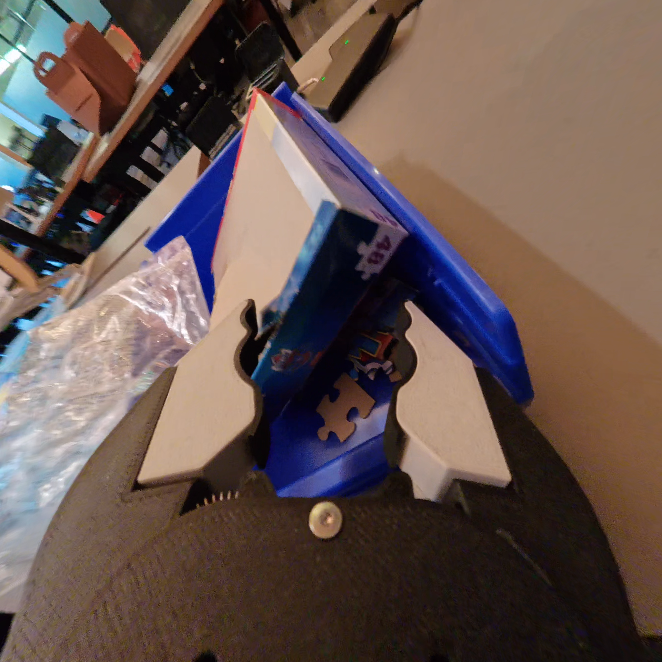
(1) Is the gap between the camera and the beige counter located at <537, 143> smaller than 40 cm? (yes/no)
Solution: Yes
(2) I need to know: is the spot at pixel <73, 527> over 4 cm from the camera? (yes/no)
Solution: Yes
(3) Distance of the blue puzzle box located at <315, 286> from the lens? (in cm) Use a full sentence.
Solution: The z-distance from the camera to the blue puzzle box located at <315, 286> is 12 cm.
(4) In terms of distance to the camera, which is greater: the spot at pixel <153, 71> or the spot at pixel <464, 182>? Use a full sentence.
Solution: Seen from the camera, of the spot at pixel <153, 71> and the spot at pixel <464, 182> the further one is the spot at pixel <153, 71>.
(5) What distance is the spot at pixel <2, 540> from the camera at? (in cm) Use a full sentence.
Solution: From the lens, the spot at pixel <2, 540> is about 20 cm away.
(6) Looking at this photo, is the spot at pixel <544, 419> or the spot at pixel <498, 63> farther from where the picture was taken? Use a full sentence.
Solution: Looking at the spot at pixel <544, 419> and the spot at pixel <498, 63>, the one further back is the spot at pixel <498, 63>.
